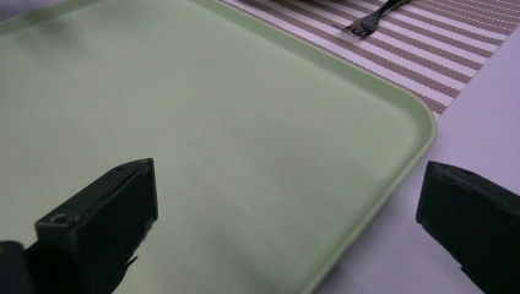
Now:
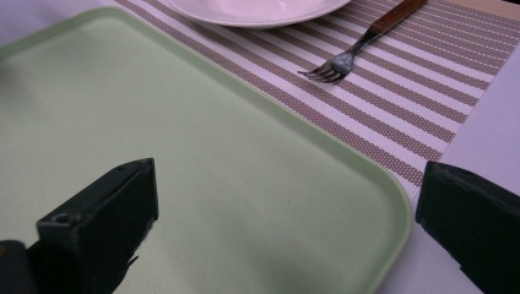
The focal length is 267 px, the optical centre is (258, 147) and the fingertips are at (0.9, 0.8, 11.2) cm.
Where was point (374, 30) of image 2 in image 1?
out of view
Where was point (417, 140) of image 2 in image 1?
[437, 81]
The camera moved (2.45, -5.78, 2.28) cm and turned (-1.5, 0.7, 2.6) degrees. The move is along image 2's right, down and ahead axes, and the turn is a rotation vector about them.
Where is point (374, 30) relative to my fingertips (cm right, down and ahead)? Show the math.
Same point in image 1: out of view, so can't triangulate
Estimated depth ≈ 24.6 cm
Right of the camera ≈ 10.7 cm
Down from the camera ≈ -11.0 cm
Offset = (right, down, depth) - fingertips = (10.7, -11.0, 24.6) - (0.9, 0.8, 11.2) = (9.8, -11.8, 13.4) cm
Between the fingers? no
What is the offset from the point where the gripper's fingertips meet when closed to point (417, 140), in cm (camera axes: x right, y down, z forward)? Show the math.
Same point in image 1: (437, 81)
Lens distortion: small
Without the rotation = (437, 81) rotated by (1.5, -0.7, -2.6) degrees = (430, 66)
Disparity in y = 66 - 140 = -74 px
Pixels from centre = 66 - 147 = -81 px
Depth = (focal length · move down - pixels from centre · move ahead) / disparity = (267 · (-5.78) - (-81) · 2.28) / (-74) = (-1543.26 - (-184.68)) / (-74) = -1358.58 / (-74) = 18.4 cm
Right of the camera = (x - centre x) · depth / focal length = (417 - 258) · 18.4 / 267 = 11.0 cm
Down from the camera = (y - centre y) · depth / focal length = (140 - 147) · 18.4 / 267 = -0.5 cm
Offset = (right, down, depth) - fingertips = (11.0, -0.5, 18.4) - (0.9, 0.8, 11.2) = (10.1, -1.3, 7.2) cm
Between the fingers? no
